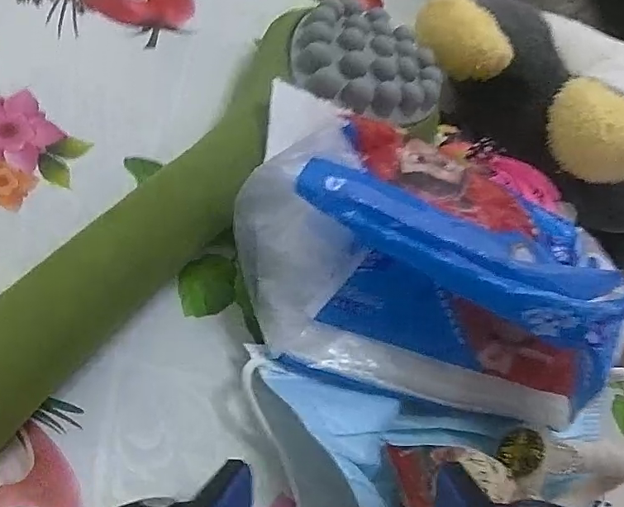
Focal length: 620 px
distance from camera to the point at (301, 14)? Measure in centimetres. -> It's about 29.2 cm away.
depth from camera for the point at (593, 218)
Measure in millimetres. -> 332 mm, roughly.
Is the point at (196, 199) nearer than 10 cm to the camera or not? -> no
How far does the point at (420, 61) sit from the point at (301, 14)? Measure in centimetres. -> Best guess: 6.8 cm.
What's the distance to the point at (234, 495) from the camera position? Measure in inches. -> Roughly 4.6 in from the viewpoint.
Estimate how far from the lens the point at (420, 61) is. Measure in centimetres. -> Its depth is about 31.5 cm.
